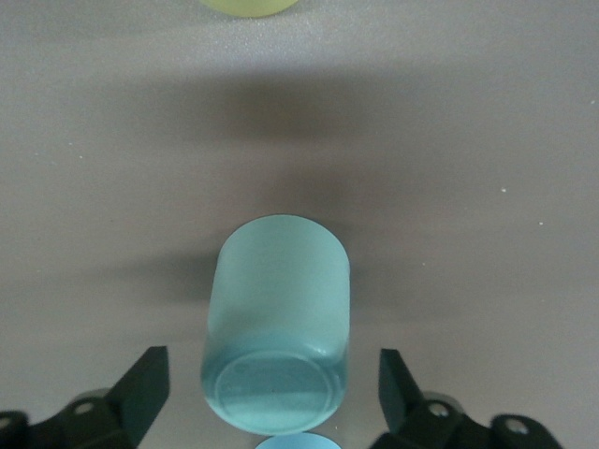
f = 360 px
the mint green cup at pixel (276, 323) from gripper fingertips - 0.042 metres.
